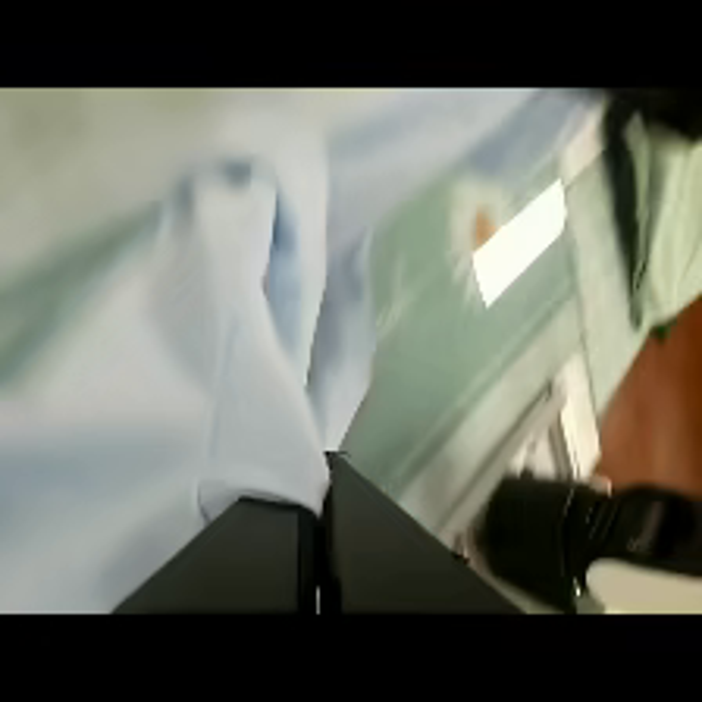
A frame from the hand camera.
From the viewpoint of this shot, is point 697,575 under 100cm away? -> yep
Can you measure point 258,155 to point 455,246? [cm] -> roughly 24.3cm
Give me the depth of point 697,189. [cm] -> I'd say 99.6cm.
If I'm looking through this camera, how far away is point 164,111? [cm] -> Point 164,111 sits about 37.9cm away.
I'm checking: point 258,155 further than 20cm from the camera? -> yep
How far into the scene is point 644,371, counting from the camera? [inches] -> Point 644,371 sits about 40.5in away.
